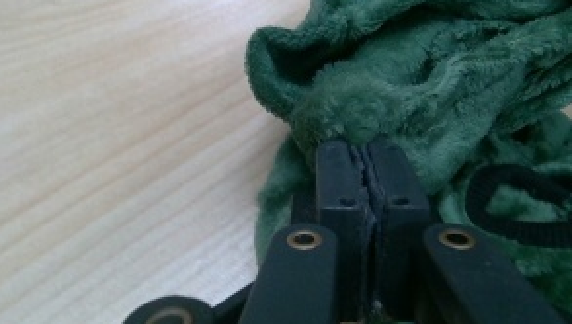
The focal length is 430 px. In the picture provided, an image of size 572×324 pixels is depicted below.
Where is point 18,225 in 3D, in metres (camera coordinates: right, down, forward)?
(-0.106, 0.025, 0.175)

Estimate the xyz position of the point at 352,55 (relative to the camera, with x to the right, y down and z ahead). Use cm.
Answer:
(2.3, -3.6, 14.2)

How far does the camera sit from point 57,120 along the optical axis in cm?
19.8

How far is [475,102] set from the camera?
12.2 cm

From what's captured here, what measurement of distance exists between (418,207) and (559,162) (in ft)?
0.386

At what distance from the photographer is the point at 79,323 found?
15.9 cm

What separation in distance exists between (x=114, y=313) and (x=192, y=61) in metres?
0.122

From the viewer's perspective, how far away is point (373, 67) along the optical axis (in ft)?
0.428

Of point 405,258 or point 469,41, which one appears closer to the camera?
point 405,258

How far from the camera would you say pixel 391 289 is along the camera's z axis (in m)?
0.081

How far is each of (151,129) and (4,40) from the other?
94mm

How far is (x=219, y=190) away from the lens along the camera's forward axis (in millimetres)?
186

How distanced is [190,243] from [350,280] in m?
0.108

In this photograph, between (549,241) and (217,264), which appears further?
(217,264)

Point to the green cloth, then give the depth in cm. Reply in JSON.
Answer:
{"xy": [444, 81], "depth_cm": 11.6}

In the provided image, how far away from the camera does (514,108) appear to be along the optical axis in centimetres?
15.1

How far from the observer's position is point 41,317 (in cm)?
16.0

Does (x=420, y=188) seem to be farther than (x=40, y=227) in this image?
No
